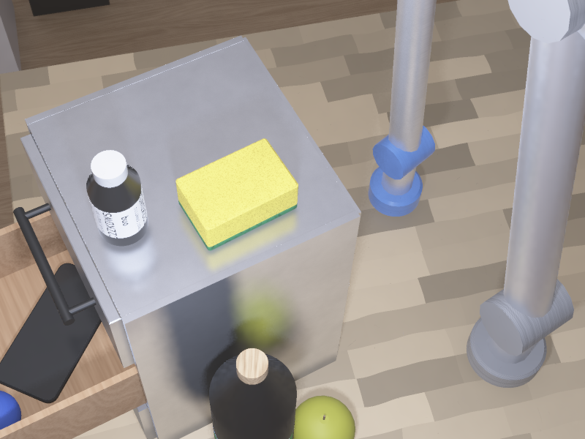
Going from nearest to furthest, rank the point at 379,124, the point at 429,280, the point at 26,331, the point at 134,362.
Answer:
1. the point at 134,362
2. the point at 26,331
3. the point at 429,280
4. the point at 379,124

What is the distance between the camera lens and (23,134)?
1.402m

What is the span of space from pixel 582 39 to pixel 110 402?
1.945 feet

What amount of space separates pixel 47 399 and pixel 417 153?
0.547 m

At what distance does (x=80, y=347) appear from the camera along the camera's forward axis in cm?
109.0

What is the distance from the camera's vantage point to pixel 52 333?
3.602 feet

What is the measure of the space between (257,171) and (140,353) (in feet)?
0.681

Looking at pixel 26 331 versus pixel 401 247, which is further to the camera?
pixel 401 247

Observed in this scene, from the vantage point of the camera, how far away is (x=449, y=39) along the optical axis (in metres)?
1.515

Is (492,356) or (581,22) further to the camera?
(492,356)

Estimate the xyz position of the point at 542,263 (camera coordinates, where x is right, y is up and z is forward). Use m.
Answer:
(0.265, -0.046, 1.023)

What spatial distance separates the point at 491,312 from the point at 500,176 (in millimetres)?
319

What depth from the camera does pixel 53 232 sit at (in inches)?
44.04

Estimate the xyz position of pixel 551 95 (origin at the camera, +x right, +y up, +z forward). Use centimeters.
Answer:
(22.7, 10.9, 84.8)

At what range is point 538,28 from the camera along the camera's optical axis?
2.598 ft

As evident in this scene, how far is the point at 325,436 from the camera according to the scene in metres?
1.115

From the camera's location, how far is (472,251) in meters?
1.323
